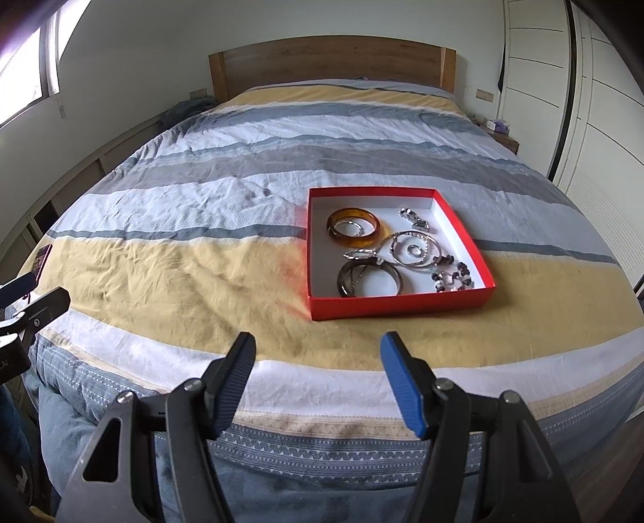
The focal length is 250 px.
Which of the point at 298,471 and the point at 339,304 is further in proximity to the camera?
the point at 339,304

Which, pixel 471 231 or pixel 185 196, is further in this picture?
pixel 185 196

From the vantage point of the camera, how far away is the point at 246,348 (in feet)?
0.328

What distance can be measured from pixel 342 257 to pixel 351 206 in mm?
111

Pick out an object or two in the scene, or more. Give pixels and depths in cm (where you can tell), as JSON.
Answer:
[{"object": "beaded strand", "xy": [453, 280]}, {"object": "shallow red box", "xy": [399, 306], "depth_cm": 22.6}, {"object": "silver hoop", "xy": [415, 252]}, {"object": "dark bangle", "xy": [370, 280]}, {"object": "amber bangle", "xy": [354, 227]}]

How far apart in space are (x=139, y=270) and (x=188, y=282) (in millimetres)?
111

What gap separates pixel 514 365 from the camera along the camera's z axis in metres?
0.185

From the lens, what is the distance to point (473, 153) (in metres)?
0.598

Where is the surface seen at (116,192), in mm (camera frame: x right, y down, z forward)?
(-596, -231, 516)

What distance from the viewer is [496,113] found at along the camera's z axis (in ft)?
4.417

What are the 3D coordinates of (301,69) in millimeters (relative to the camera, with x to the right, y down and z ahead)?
(-128, -1451, 1337)

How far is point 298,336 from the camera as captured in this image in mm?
234

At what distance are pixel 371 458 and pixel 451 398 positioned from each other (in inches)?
5.32

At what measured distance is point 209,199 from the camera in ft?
1.384

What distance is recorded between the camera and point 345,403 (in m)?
0.181

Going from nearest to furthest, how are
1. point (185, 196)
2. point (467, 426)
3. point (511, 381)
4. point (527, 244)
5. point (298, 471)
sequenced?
point (467, 426) → point (298, 471) → point (511, 381) → point (527, 244) → point (185, 196)

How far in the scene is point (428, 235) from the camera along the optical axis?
31.7 centimetres

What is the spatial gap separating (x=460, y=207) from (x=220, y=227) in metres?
0.400
